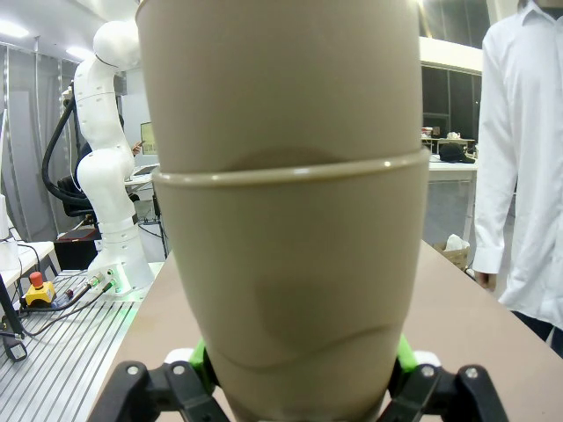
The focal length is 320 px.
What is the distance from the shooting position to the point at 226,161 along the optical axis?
0.199ft

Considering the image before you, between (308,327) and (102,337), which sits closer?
(308,327)

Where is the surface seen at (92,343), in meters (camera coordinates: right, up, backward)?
(-0.431, -0.280, -0.591)

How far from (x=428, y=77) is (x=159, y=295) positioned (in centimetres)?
674.1

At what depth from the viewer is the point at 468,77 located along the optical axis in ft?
17.632

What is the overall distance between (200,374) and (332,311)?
0.058 m

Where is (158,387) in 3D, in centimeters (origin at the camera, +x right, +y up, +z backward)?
(-3.8, -5.2, -8.4)

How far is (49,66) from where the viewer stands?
3.355 metres

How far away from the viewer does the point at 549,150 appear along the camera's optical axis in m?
0.369

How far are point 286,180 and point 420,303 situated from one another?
48.3cm

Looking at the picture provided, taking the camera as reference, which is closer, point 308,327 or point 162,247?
point 308,327

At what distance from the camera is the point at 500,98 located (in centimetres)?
45.1

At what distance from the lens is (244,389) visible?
8.8 cm

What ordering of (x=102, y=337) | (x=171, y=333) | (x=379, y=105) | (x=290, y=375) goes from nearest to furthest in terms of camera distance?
(x=379, y=105), (x=290, y=375), (x=171, y=333), (x=102, y=337)

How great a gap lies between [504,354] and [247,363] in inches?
15.96

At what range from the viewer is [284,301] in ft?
0.227

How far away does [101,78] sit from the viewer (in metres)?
0.639

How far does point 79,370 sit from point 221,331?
2.118 ft

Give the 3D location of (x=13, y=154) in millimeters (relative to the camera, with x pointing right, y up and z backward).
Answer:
(-3391, 841, -2877)

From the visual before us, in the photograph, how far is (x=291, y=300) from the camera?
69mm

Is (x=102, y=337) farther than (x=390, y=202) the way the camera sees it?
Yes

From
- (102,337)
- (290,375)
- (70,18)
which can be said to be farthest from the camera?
(70,18)

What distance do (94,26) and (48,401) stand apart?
163.91 inches
